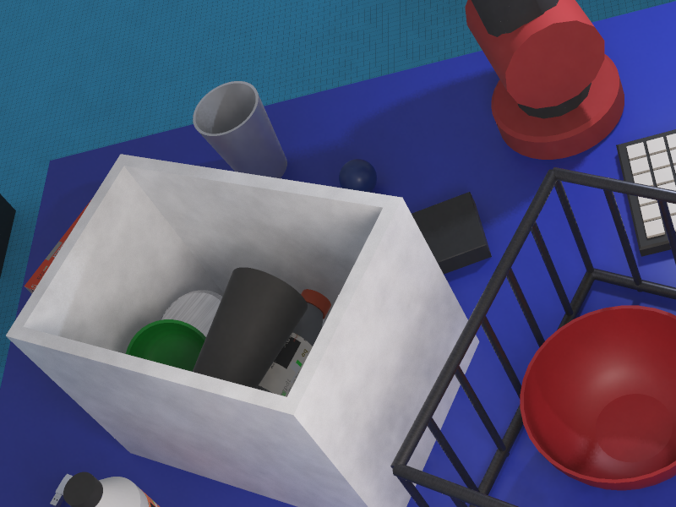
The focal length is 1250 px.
<question>What distance is the ball seen at column 357, row 176 from the camera at?</question>
<answer>About 128.5 centimetres</answer>
<question>What distance is the cup seen at column 245, row 139 from the camera at?</question>
<answer>About 130.7 centimetres</answer>
<question>What distance is the bowl seen at column 606, row 398 from the camera at?</question>
<answer>About 106.8 centimetres</answer>
<question>What distance is the box seen at column 454, row 232 from the camera at?</question>
<answer>About 121.3 centimetres</answer>
<question>What distance is point column 344, row 466 from the camera at?</question>
<answer>About 98.2 centimetres</answer>
<question>What distance is point column 420, row 401 from the camera at?</question>
<answer>About 107.4 centimetres</answer>
